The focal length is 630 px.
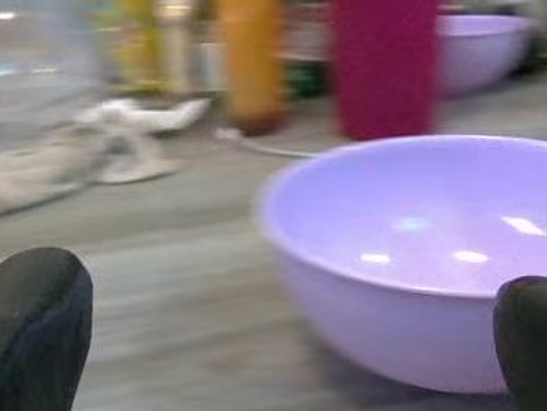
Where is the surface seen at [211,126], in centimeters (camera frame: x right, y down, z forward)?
(-5.5, -7.1, 57.1)

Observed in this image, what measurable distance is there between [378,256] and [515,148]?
0.076 meters

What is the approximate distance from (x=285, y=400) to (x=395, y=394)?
39mm

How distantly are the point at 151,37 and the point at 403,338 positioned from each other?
57.0 cm

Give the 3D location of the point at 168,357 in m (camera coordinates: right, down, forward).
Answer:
(-0.042, 0.062, 0.251)

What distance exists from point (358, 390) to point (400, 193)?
0.094 m

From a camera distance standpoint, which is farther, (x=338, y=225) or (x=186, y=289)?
(x=186, y=289)

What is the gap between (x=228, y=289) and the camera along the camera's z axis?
0.298 meters

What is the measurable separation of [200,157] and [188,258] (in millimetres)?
180

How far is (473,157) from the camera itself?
28.0cm

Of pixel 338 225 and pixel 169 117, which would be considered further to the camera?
pixel 169 117

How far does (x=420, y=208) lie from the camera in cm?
27.7

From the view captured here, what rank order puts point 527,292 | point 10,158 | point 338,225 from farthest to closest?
1. point 10,158
2. point 338,225
3. point 527,292

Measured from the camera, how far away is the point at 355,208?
26.9 centimetres

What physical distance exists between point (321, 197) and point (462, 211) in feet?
0.210

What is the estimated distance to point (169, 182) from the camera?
1.471 feet

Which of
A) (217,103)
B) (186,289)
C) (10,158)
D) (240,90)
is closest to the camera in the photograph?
(186,289)

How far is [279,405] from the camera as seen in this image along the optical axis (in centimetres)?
22.0

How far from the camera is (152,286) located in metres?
0.305

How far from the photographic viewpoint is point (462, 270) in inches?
10.23

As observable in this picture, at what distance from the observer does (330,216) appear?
25.9 centimetres

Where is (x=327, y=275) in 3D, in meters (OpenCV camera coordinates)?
(0.016, 0.021, 0.186)

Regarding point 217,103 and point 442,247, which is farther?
point 217,103
